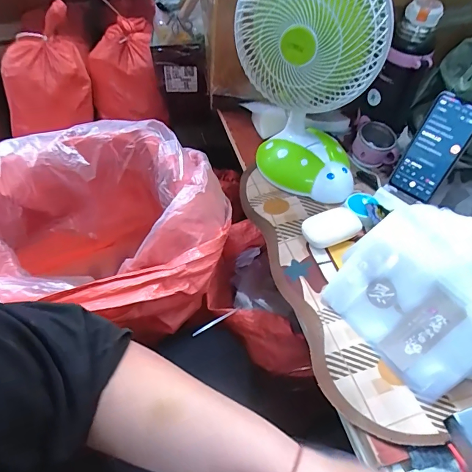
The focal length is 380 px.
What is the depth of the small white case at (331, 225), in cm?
60.3
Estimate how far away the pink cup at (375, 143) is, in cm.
73.2
